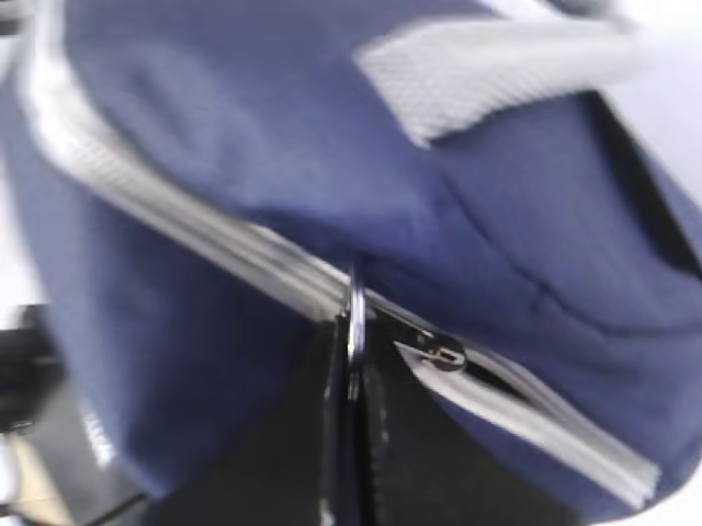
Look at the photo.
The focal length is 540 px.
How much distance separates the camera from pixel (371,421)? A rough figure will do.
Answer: Its depth is about 8 cm.
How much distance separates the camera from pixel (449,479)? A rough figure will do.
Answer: Its depth is about 6 cm.
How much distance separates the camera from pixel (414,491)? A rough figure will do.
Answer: Its depth is about 6 cm.
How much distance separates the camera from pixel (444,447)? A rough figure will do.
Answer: Its depth is about 7 cm.
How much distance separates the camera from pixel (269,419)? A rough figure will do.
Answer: Its depth is about 8 cm.
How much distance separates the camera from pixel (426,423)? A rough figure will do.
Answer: Its depth is about 8 cm.
